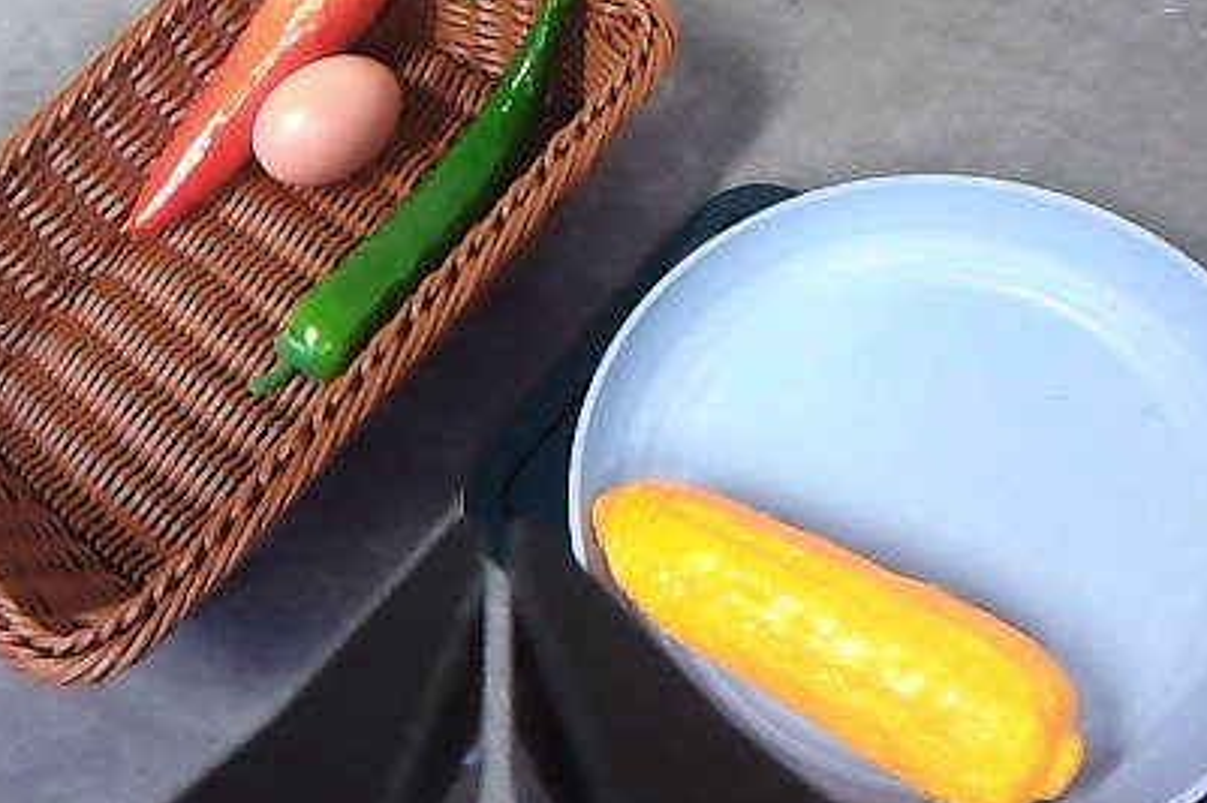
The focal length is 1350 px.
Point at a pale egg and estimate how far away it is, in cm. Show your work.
Position in the image: (329, 115)
Edge pixels: (261, 165), (394, 76)
Apparent size = sqrt((394 - 261)^2 + (165 - 76)^2) = 160 px
Actual size: about 5.9 cm
Distance = focal length * actual size / apparent size = 1350 * 5.9 / 160 = 49.8 cm
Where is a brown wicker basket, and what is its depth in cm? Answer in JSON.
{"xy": [22, 383], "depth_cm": 50.5}
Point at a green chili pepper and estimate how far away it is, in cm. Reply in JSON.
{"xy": [335, 317], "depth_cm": 43.8}
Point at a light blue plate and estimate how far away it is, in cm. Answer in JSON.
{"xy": [979, 383], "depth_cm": 40.9}
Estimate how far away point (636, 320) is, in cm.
42.4
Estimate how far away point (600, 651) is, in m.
0.093
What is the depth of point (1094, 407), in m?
0.394
